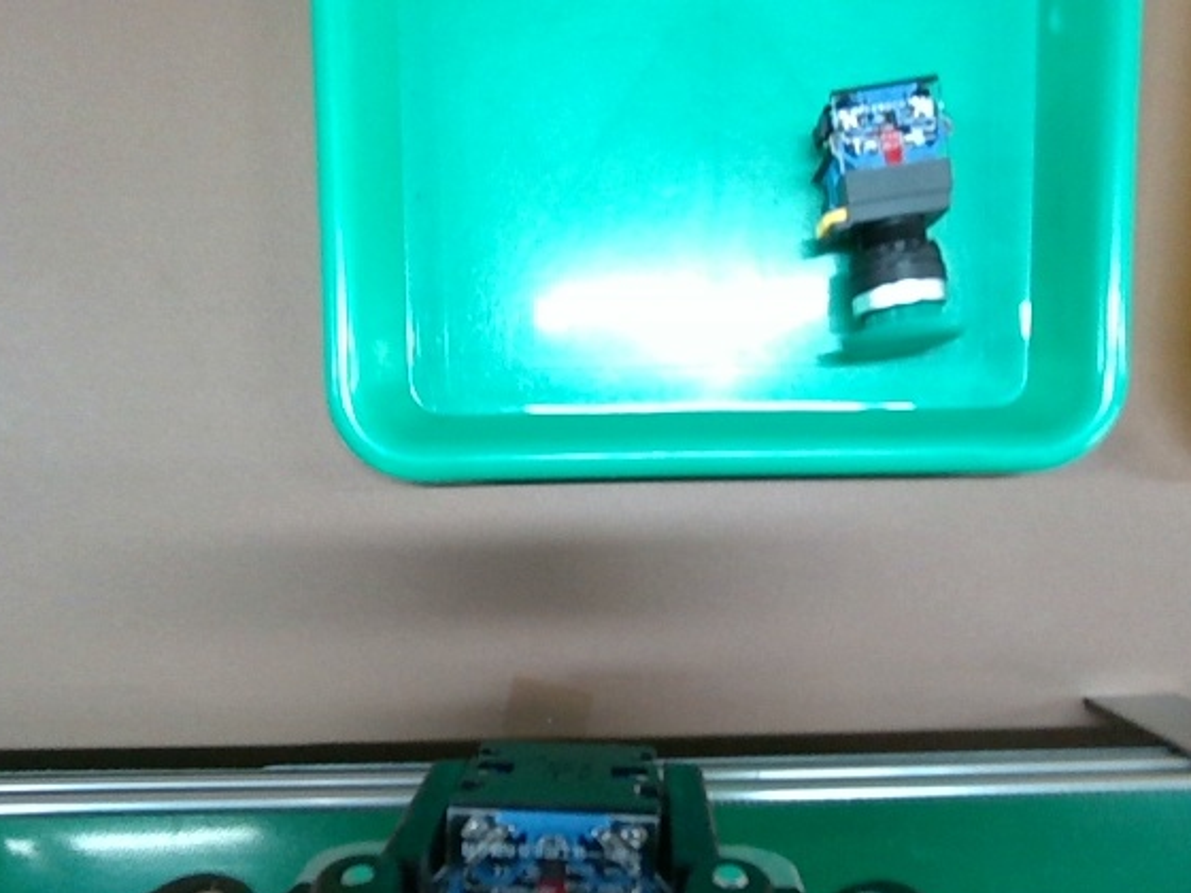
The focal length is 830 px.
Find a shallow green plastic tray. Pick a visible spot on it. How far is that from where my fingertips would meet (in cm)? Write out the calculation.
Where the fingertips would meet: at (570, 813), depth: about 16.4 cm
Shallow green plastic tray: at (579, 292), depth: about 27.8 cm
Ahead = object depth - fingertip depth = 27.8 - 16.4 = 11.4 cm
Right of the fingertips: about -0.4 cm
Down from the fingertips: about -13.5 cm
Straight-line distance = sqrt(ahead^2 + right^2 + down^2) = sqrt(11.4^2 + (-0.4)^2 + (-13.5)^2) = 17.7 cm
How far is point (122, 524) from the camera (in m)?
0.290
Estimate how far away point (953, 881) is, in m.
0.222
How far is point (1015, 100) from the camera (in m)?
0.271
